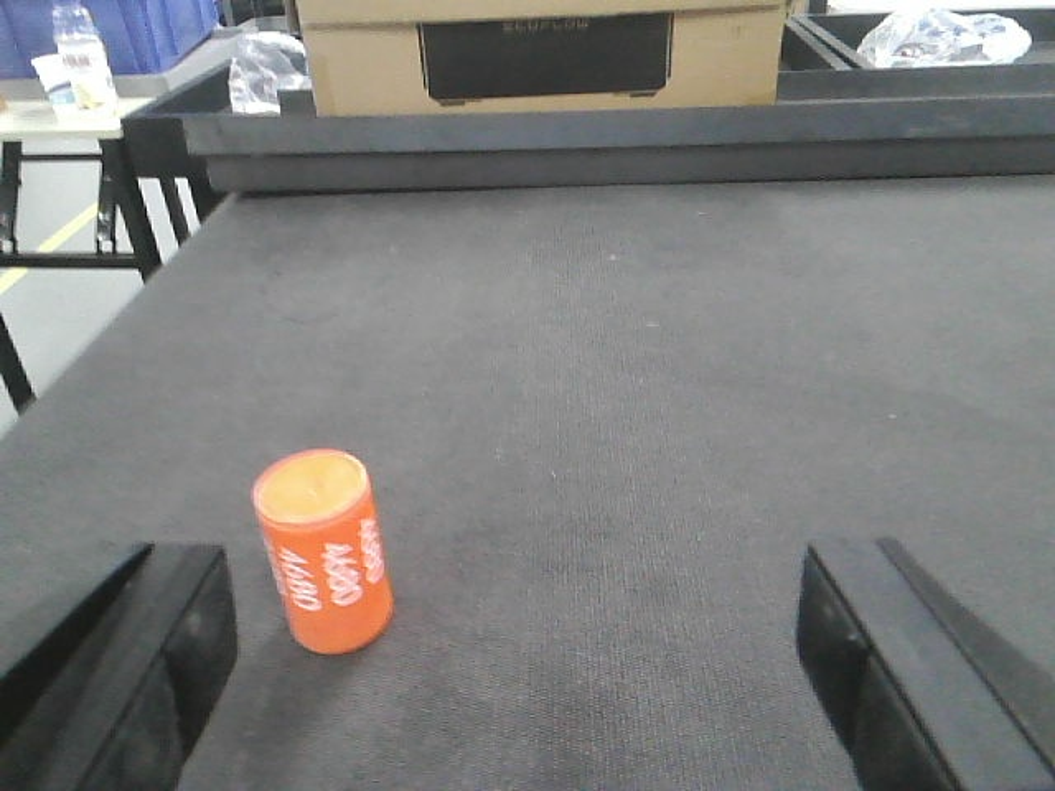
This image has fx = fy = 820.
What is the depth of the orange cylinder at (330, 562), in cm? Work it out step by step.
Physical size ≈ 9.0 cm
Edge pixels: (300, 452), (355, 648)
Size in pixels = √((355 - 300)² + (648 - 452)²) = 204 px
Distance = focal length · physical size / size in pixels = 820 · 9.0 / 204 = 36.2 cm
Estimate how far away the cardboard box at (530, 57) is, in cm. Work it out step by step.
Physical size ≈ 46.2 cm
Edge pixels: (309, 57), (777, 57)
Size in pixels = 777 - 309 = 468 px
Distance = focal length · physical size / size in pixels = 820 · 46.2 / 468 = 80.9 cm
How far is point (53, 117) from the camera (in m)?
1.30
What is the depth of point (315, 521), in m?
0.32
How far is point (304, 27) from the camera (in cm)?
80.5
